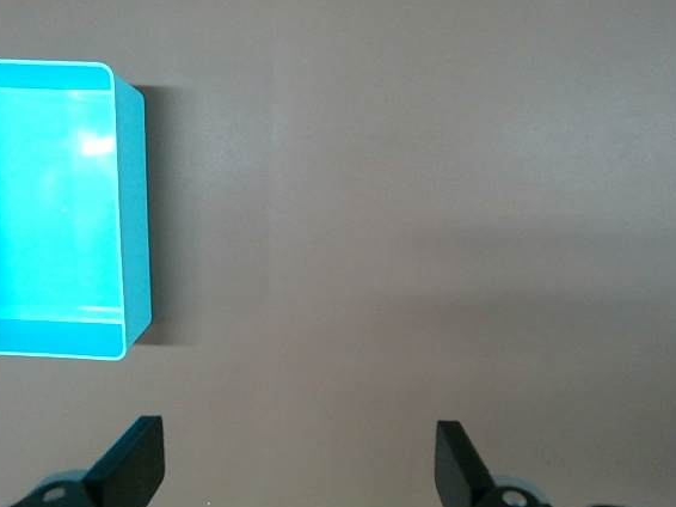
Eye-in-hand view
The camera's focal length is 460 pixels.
[INFO] depth of the bin at (135,207): 0.56 metres
[INFO] estimated depth of point (520,86): 0.58 metres
[INFO] point (622,126) range from camera: 0.59 metres
[INFO] point (395,368) camera range: 0.63 metres
